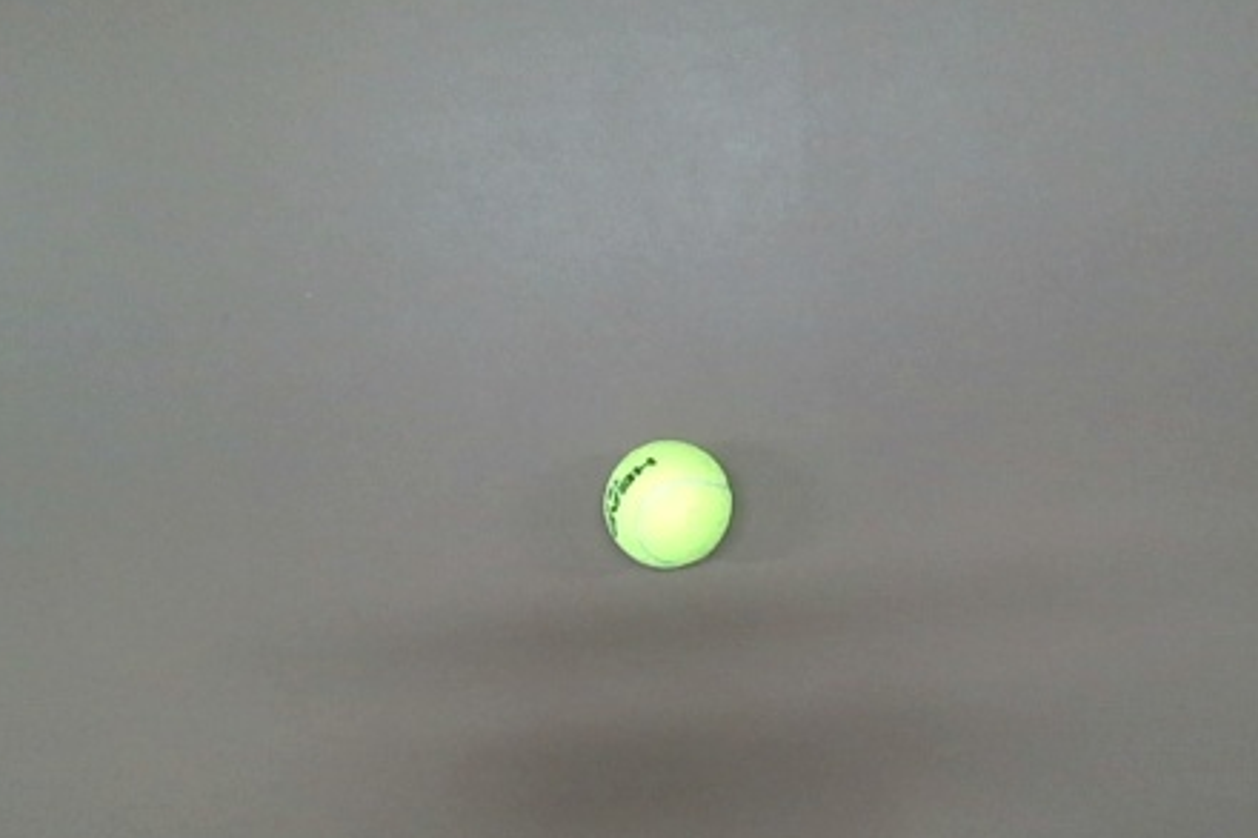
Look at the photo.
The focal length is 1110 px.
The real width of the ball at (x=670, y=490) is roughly 6.4 centimeters.
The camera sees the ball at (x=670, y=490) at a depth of 55.1 centimeters.
